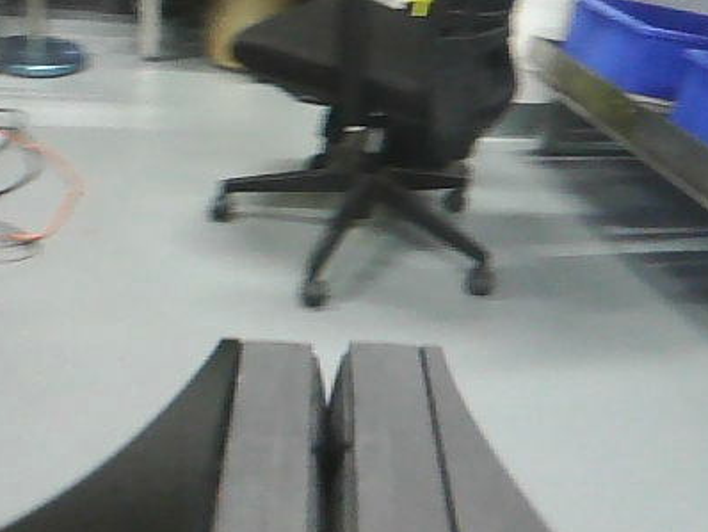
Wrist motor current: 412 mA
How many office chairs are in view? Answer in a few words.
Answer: One chair
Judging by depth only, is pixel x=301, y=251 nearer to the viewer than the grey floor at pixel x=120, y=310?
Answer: No.
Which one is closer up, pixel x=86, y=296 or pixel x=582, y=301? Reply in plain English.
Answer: Weighing pixel x=86, y=296 against pixel x=582, y=301 for camera distance, the nearer is pixel x=86, y=296.
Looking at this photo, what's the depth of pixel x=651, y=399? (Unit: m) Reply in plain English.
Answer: Pixel x=651, y=399 lies at roughly 1.66 meters from the camera.
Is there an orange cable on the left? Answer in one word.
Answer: Yes
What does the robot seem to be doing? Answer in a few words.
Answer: Moving or waiting, gripper empty
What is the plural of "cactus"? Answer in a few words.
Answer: Cacti or cactuses
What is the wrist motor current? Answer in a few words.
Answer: 412 mA
